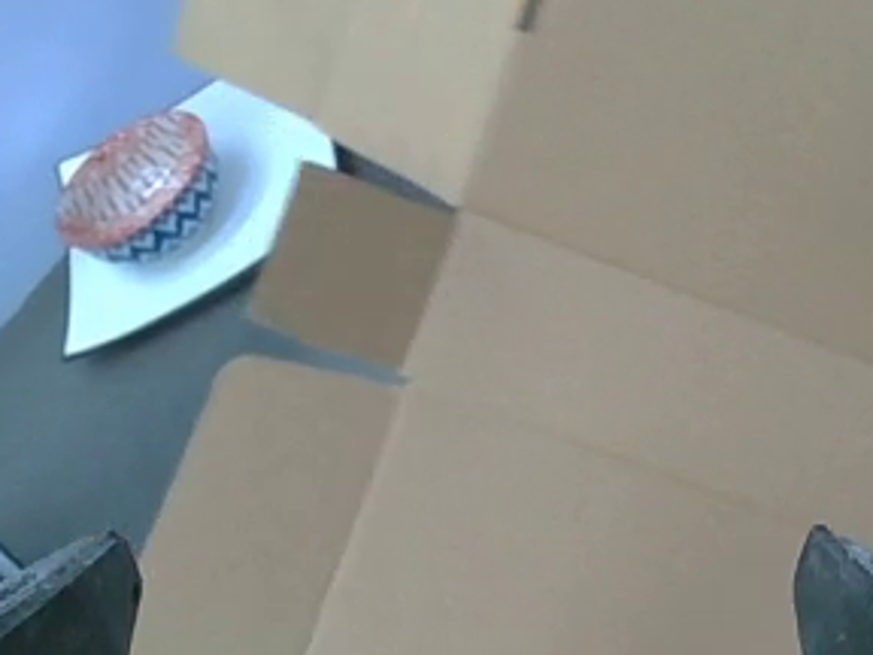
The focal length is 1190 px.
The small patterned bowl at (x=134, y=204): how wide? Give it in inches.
The small patterned bowl at (x=134, y=204) is roughly 4.5 inches across.

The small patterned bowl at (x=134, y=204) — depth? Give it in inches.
The small patterned bowl at (x=134, y=204) has a depth from the camera of 29.5 inches.

